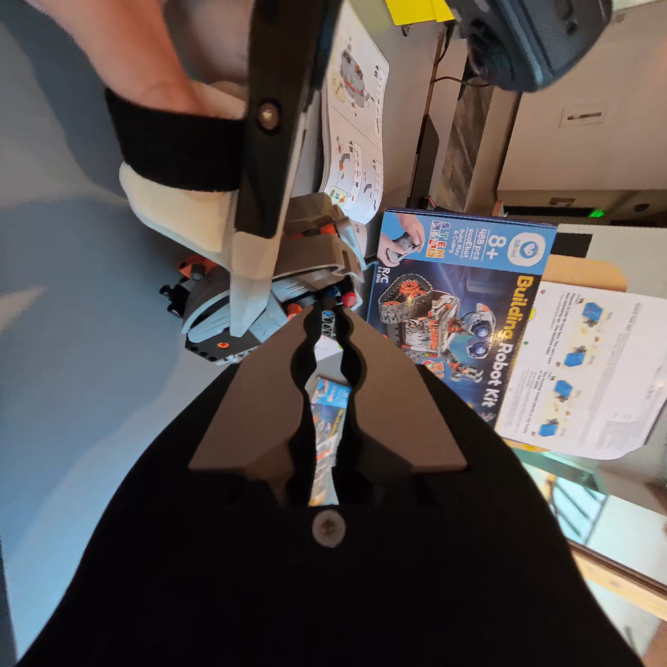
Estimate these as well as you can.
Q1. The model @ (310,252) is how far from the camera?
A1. 137 mm

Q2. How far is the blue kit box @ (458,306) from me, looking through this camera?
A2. 400 mm

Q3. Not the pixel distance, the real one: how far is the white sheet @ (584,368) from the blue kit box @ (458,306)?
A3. 256 mm

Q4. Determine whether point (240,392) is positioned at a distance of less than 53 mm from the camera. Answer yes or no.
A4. no

